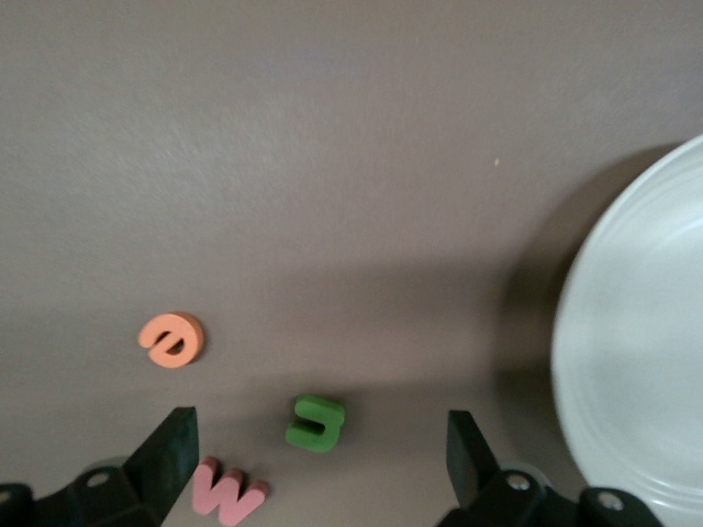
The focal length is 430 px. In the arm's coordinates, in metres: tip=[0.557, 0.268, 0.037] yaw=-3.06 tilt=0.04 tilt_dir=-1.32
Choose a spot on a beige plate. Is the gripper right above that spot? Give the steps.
Beige plate: pixel (636, 351)
Going straight down, the gripper lands at: (331, 382)
Gap right in the image ≈ 0.143 m
Gap up in the image ≈ 0.015 m
Image right, in the arm's axes = (cos(yaw), sin(yaw)) = (cos(-3.06), sin(-3.06)) = (-0.997, -0.082)
Image up, in the arm's axes = (-sin(yaw), cos(yaw)) = (0.082, -0.997)
Move = gap right × image right + gap up × image up = 0.143 × (-0.997, -0.082) + 0.015 × (0.082, -0.997) = (-0.141, -0.027) m
Goal = tip + move = (0.557, 0.268) + (-0.141, -0.027) = (0.416, 0.241) m
Length of the move = √((-0.141)² + (-0.027)²) = 0.144 m
Lined up (within 0.02 m)? 0.144 ≥ 0.02, so no
